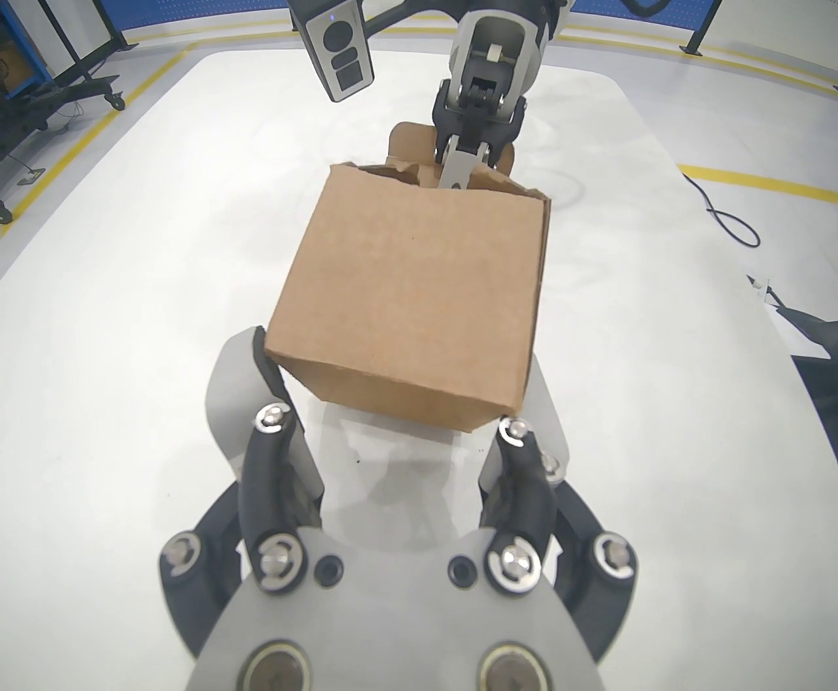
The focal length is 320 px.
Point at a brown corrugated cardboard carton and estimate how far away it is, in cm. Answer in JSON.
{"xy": [408, 305], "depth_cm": 9.7}
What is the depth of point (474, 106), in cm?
15.8
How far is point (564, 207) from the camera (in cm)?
26.4
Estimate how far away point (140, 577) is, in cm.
13.1
